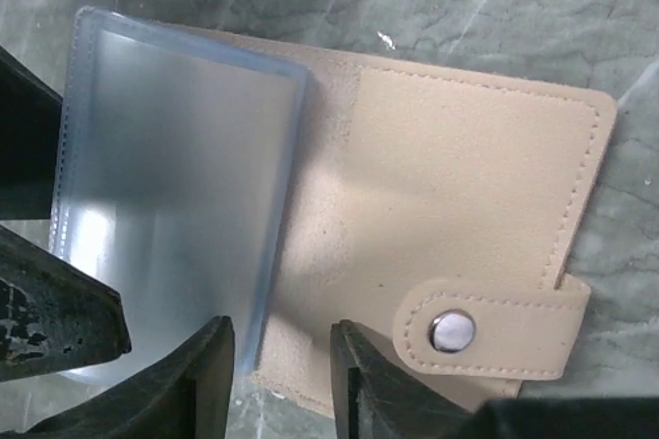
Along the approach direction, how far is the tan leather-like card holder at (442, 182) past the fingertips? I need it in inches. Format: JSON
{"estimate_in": 0.6}
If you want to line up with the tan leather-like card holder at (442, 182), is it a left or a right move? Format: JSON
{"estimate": "right"}
